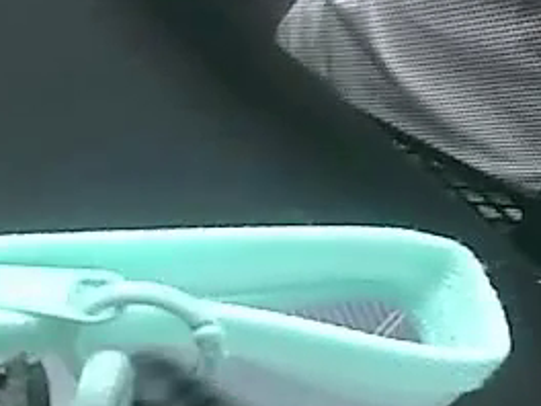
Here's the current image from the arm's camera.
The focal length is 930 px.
Which would the camera see as farther away: the spot at pixel x=134, y=46 or the spot at pixel x=109, y=265? Answer: spot at pixel x=134, y=46
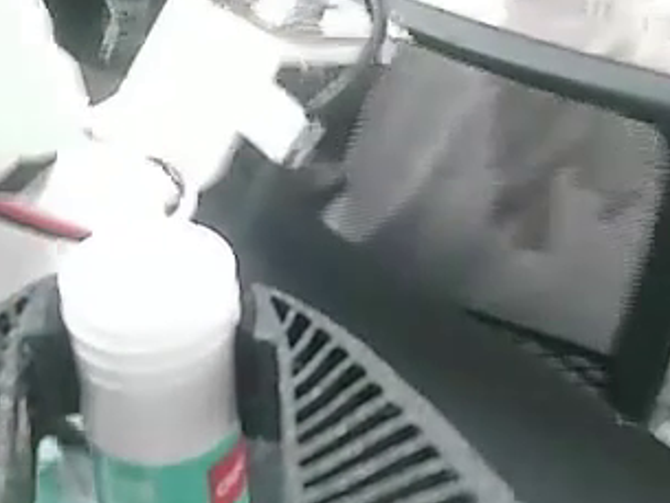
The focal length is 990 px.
Which would the camera see as farther away: the glue stick at x=150, y=367 or the spot at pixel x=409, y=350? Answer: spot at pixel x=409, y=350
